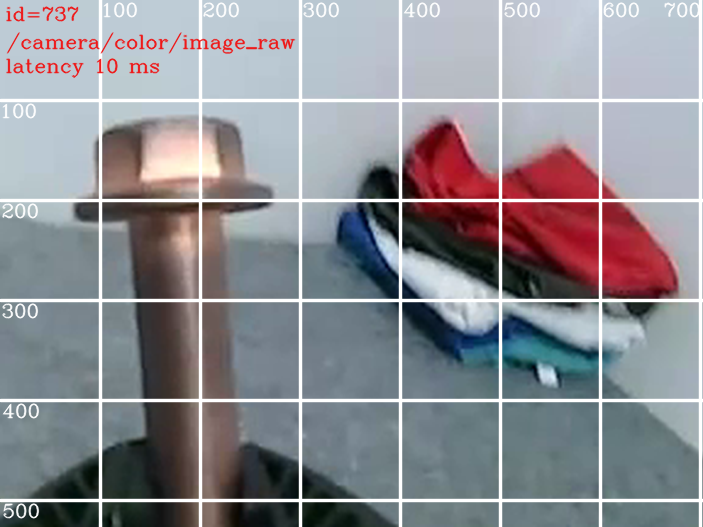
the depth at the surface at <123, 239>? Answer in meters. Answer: 0.618 m.
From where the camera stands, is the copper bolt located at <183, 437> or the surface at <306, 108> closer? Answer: The copper bolt located at <183, 437>.
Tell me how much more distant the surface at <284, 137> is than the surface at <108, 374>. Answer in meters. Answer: 0.188 m.
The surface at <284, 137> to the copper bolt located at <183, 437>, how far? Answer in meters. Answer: 0.575 m.
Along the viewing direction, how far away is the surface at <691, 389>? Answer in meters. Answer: 0.741 m.
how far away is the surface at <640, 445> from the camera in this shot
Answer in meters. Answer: 0.698 m.
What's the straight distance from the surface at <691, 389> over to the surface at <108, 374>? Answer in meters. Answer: 0.415 m.
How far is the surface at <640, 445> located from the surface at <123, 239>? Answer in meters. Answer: 0.342 m.
